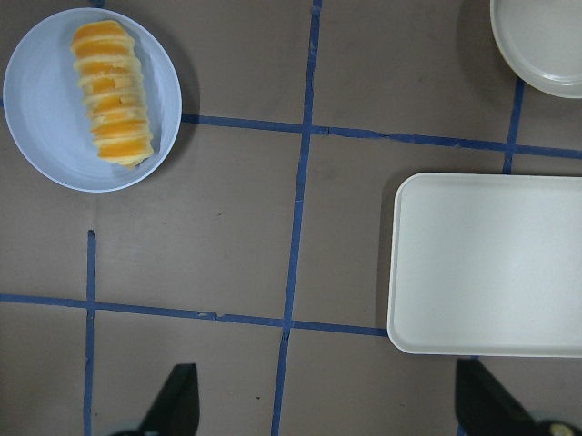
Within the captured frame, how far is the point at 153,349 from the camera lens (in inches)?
21.00

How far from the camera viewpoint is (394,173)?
497mm

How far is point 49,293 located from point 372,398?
0.426m

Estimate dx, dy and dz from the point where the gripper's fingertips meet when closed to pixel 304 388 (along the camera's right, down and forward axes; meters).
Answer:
(0.003, 0.159, 0.377)

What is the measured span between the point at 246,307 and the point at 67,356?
239mm

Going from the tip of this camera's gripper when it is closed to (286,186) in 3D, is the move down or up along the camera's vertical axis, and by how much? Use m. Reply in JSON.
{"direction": "up", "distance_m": 0.095}

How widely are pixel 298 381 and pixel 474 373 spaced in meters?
0.437

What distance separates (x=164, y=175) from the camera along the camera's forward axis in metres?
0.503

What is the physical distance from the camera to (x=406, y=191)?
496mm

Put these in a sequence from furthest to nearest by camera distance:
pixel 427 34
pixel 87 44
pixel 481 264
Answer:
1. pixel 481 264
2. pixel 427 34
3. pixel 87 44

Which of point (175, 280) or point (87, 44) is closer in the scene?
point (87, 44)

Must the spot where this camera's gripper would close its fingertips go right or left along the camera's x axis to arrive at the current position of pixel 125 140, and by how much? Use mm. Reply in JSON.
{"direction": "left", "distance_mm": 190}

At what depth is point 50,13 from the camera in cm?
48.1

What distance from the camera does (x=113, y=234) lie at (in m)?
0.514

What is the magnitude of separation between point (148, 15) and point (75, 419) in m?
0.512

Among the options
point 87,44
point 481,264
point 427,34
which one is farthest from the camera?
point 481,264

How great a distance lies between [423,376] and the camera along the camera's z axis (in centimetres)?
53.2

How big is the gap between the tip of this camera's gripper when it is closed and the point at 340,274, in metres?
0.359

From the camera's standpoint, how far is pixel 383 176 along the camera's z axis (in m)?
0.497

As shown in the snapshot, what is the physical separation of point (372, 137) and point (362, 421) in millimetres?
359

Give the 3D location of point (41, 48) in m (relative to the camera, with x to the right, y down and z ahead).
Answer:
(-0.281, -0.190, 0.470)

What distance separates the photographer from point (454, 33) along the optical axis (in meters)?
0.473

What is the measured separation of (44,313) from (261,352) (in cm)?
27.7

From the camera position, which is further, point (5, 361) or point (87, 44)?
point (5, 361)

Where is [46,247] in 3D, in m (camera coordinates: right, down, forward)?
(-0.302, 0.036, 0.518)

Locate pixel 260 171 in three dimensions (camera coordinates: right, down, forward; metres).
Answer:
(-0.038, -0.055, 0.499)
